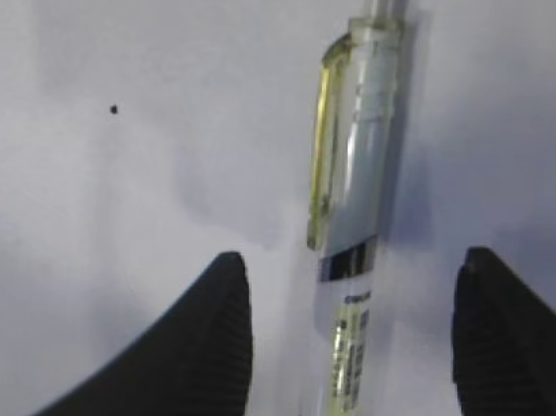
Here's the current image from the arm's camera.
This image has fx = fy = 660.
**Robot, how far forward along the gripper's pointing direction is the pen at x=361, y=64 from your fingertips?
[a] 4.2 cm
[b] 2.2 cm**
b

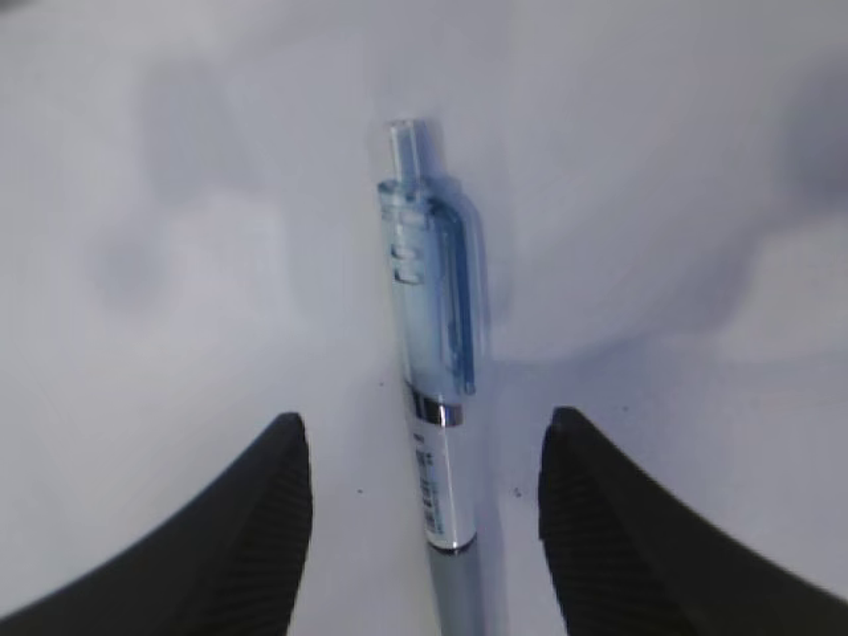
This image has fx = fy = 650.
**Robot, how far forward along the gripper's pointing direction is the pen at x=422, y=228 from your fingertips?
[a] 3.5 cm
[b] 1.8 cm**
b

